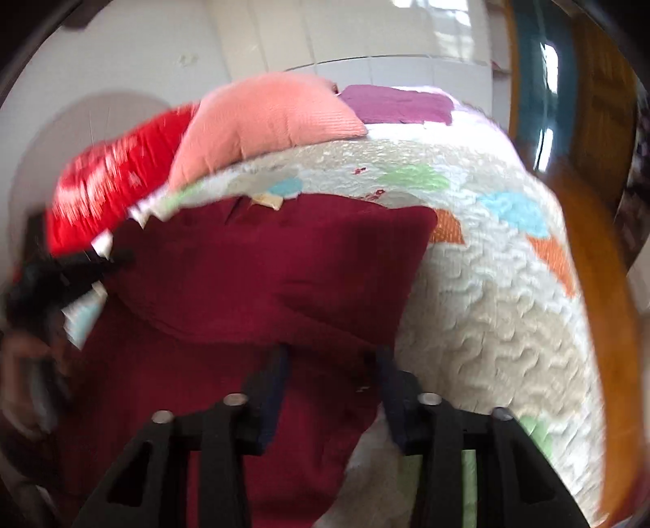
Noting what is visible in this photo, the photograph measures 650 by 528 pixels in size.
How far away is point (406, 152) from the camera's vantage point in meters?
0.339

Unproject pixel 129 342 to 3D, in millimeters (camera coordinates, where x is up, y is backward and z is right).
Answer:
(-55, -197, -201)

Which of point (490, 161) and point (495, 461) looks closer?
point (495, 461)

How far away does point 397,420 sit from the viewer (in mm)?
74

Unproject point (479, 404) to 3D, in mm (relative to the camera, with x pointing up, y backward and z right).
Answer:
(-68, -117, 91)

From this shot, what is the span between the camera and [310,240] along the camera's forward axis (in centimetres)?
19.8

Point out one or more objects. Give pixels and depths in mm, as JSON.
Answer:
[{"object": "purple cloth", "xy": [398, 103], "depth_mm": 491}, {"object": "garment", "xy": [260, 276], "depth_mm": 197}]

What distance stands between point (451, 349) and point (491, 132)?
0.558 meters

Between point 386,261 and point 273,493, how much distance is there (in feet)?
0.542

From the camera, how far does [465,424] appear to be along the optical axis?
6.8cm

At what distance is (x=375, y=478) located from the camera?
0.352ft

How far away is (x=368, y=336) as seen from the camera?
15.3 cm

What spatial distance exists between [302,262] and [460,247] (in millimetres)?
137

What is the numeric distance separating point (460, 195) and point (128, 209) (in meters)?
0.733

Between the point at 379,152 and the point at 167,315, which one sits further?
the point at 379,152

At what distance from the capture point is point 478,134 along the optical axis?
0.383m

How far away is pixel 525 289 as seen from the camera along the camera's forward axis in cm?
15.6

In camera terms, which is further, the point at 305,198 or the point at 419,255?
the point at 305,198
